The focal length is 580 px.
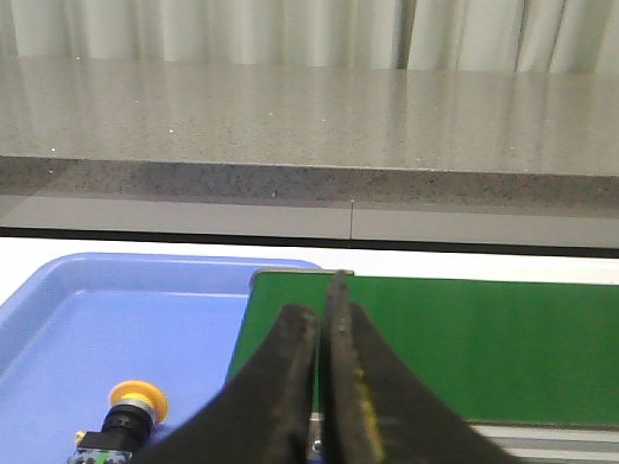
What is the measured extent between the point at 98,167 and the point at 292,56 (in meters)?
0.664

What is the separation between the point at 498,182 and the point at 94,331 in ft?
1.349

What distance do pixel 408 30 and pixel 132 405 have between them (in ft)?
3.213

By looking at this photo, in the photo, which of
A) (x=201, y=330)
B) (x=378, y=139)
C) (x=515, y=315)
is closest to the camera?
(x=515, y=315)

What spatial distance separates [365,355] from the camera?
93 mm

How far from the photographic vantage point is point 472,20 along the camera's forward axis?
3.618ft

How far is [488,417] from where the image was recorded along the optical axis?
31.6 cm

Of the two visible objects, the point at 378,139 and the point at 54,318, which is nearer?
the point at 54,318

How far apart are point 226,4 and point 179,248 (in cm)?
69.0

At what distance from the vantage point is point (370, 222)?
632 millimetres

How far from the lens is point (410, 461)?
65 mm

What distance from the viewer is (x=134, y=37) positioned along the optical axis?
3.941 ft

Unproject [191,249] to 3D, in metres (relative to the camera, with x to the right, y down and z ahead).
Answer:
(-0.126, 0.019, 0.630)

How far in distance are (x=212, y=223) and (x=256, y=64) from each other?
24.57 inches

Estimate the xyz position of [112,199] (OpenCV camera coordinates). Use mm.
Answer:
(-213, -35, 636)

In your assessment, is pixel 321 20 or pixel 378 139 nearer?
pixel 378 139

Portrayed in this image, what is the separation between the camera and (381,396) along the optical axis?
0.080 m

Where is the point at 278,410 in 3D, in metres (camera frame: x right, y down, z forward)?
(-0.004, 0.023, 0.078)

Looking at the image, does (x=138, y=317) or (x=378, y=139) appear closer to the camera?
(x=138, y=317)

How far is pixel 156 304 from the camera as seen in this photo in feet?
1.749

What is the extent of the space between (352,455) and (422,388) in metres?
0.015

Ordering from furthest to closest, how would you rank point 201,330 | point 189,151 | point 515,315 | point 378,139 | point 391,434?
point 378,139
point 189,151
point 201,330
point 515,315
point 391,434

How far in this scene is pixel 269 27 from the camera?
3.775 ft
